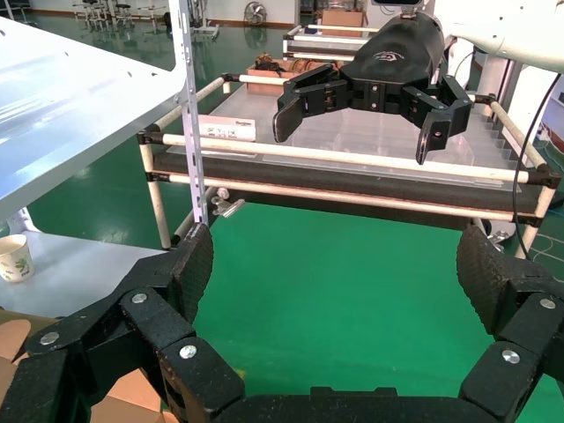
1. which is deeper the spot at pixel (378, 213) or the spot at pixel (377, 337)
spot at pixel (378, 213)
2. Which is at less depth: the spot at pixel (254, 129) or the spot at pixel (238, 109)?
spot at pixel (254, 129)
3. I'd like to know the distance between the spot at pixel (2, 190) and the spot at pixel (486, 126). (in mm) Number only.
1323
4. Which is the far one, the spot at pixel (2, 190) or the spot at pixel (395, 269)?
spot at pixel (395, 269)
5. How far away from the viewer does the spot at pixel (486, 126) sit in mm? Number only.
1249
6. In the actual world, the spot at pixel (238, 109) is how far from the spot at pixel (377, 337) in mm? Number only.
983
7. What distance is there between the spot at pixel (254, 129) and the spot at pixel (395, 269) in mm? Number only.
603
